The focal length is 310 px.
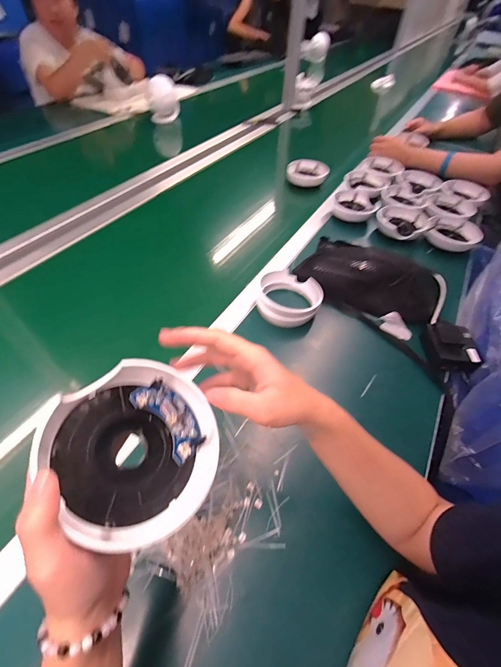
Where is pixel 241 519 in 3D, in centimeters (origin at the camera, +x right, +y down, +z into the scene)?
(-1.0, 21.9, 35.9)

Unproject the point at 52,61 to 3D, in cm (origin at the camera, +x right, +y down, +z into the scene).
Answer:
(-88.0, -120.8, 135.4)

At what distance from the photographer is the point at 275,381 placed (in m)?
0.238

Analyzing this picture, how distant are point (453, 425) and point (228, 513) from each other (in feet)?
1.174

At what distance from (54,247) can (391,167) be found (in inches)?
40.09

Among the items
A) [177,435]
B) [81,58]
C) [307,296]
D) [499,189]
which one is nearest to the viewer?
[177,435]

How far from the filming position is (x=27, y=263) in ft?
2.277

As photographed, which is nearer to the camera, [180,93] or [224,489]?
[224,489]

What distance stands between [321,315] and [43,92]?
1.798m

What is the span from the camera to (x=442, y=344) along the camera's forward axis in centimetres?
50.0

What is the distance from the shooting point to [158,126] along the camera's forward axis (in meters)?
1.290

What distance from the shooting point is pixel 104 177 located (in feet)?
5.884

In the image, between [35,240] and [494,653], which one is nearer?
[494,653]

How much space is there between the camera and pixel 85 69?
1.370 meters

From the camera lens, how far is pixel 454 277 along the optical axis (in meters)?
0.678

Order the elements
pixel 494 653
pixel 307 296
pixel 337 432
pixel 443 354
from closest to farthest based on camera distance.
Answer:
1. pixel 337 432
2. pixel 494 653
3. pixel 443 354
4. pixel 307 296

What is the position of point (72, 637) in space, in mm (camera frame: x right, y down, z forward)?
(-99, 170, 170)

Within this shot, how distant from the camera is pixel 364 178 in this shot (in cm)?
90.2

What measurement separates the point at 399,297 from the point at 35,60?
74.05 inches

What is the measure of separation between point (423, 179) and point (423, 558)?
3.187 ft

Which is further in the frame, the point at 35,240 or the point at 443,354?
the point at 35,240

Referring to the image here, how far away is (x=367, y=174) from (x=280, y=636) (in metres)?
1.026

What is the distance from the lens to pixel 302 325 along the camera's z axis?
0.570m
